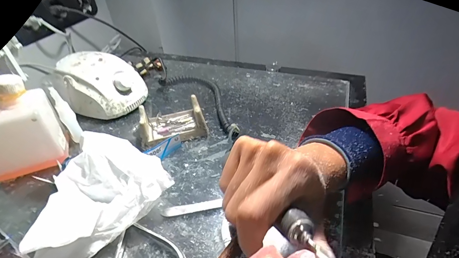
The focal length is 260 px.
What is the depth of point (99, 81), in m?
0.417
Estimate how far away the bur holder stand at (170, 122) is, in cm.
40.3
